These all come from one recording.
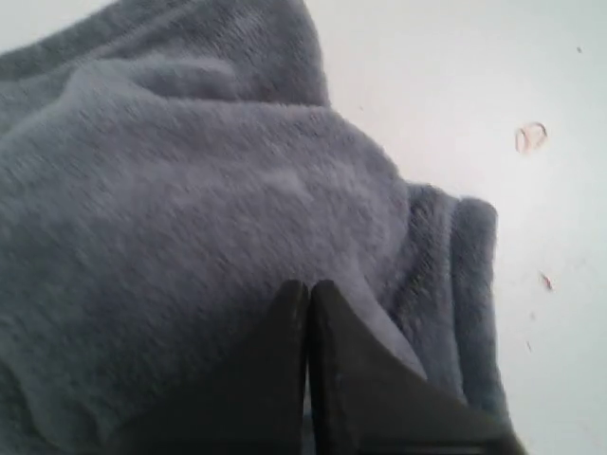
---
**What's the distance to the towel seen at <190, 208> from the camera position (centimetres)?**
14.6 cm

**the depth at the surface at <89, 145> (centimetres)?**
15.7 cm

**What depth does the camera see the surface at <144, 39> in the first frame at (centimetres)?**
23.3 cm

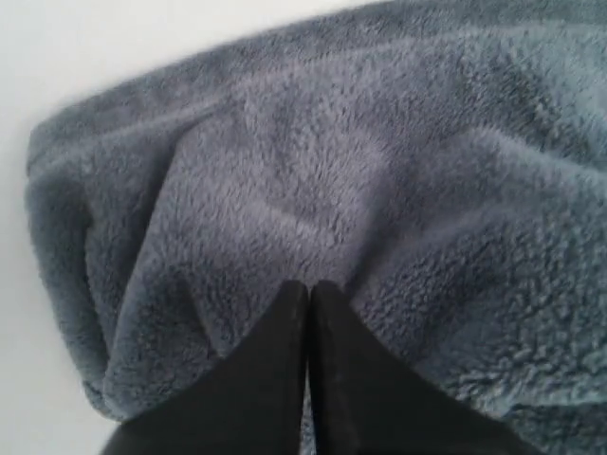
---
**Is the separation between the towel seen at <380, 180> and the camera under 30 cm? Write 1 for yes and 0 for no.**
1

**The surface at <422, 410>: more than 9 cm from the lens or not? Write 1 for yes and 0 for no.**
0

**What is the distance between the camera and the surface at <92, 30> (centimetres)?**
21.3 cm

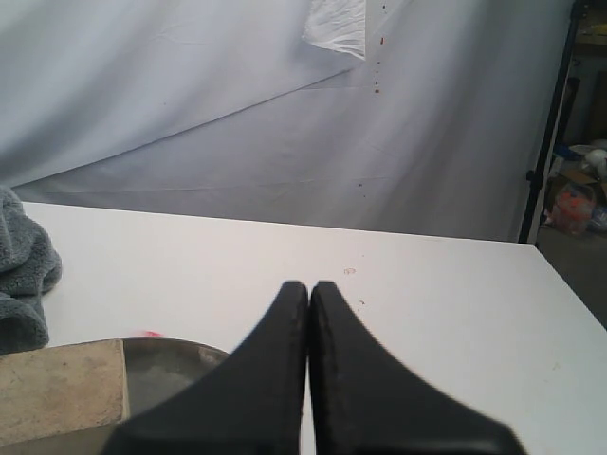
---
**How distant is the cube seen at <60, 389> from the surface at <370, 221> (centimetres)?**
109.7 cm

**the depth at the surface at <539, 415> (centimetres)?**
39.6 cm

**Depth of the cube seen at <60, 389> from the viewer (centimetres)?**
27.9 cm

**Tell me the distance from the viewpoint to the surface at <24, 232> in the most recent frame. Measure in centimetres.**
45.1 cm

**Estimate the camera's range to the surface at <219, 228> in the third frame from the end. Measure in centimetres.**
14.4 cm

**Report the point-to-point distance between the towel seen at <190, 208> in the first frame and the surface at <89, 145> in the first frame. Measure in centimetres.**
4.3 cm

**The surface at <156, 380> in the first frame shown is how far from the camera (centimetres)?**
13.1 cm

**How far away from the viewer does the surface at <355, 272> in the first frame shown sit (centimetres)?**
15.5 cm

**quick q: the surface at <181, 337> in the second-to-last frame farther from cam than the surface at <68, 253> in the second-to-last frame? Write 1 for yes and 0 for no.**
0

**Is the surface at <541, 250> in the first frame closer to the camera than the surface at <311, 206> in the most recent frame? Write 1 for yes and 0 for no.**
1

